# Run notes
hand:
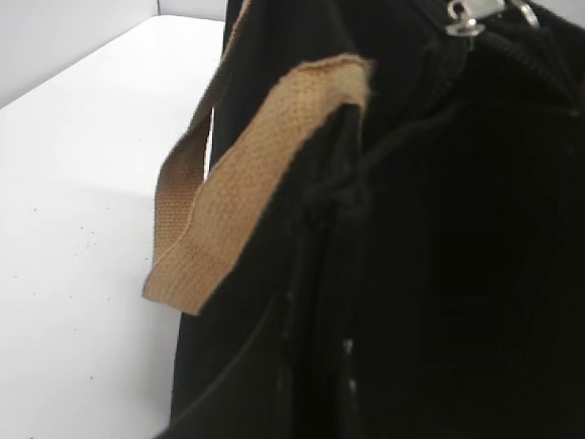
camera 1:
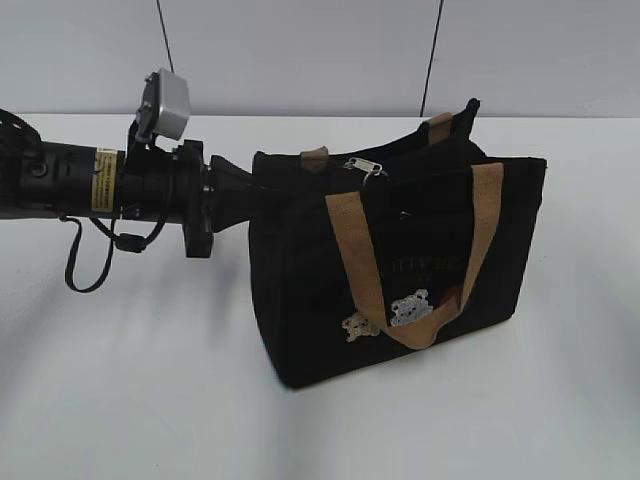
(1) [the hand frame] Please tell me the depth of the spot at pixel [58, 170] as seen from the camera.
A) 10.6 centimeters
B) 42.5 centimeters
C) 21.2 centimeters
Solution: B
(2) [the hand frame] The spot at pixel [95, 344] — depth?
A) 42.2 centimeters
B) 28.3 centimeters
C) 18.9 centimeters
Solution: B
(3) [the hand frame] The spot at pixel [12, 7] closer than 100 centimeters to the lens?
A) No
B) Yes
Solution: B
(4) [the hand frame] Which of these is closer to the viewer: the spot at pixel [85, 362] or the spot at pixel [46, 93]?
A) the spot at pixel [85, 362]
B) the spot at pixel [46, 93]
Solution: A
